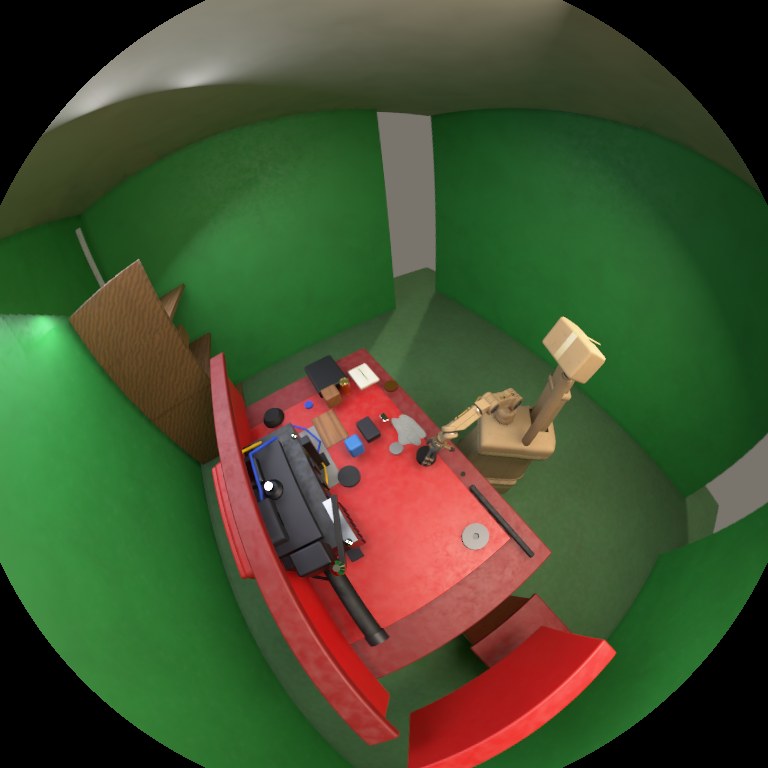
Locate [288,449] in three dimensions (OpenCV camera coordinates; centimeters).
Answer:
(-42.8, 29.3, 106.3)

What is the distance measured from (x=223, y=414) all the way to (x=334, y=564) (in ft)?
2.586

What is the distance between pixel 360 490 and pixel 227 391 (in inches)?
31.53

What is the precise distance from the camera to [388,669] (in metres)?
0.549

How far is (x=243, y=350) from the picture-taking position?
2.547 meters

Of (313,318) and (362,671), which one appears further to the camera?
(313,318)

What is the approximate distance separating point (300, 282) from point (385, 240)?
1101 mm

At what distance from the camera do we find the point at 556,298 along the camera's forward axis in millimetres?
2021

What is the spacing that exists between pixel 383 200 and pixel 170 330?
2414 millimetres

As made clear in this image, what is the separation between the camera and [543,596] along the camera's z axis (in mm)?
1078

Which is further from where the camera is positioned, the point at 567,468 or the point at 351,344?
the point at 351,344

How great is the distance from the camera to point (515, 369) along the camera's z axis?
2.483m

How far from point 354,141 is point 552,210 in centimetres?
197.5

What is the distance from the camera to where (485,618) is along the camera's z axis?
988 mm

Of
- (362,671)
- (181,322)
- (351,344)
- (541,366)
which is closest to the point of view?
(362,671)

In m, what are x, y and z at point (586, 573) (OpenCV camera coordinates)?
(1.507, 1.410, 1.084)

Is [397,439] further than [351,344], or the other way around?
[351,344]

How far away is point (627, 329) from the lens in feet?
4.762

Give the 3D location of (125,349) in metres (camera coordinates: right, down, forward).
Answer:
(-1.719, -0.229, 1.060)

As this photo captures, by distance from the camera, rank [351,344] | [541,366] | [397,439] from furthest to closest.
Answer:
1. [351,344]
2. [541,366]
3. [397,439]

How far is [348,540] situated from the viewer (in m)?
0.775

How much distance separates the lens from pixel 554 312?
6.957 ft

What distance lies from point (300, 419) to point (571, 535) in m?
2.132
